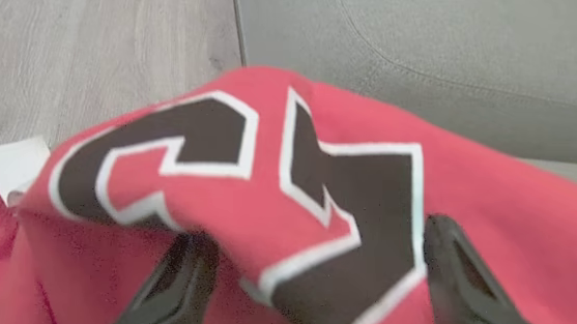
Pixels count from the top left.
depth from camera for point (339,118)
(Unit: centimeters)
Approximately 13.3 centimeters
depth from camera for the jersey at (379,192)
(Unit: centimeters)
Approximately 11.9 centimeters
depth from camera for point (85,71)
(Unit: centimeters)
Approximately 87.7 centimeters
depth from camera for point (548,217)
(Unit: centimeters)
Approximately 12.4 centimeters
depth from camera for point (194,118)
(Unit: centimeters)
Approximately 11.1 centimeters
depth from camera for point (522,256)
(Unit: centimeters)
Approximately 12.3 centimeters
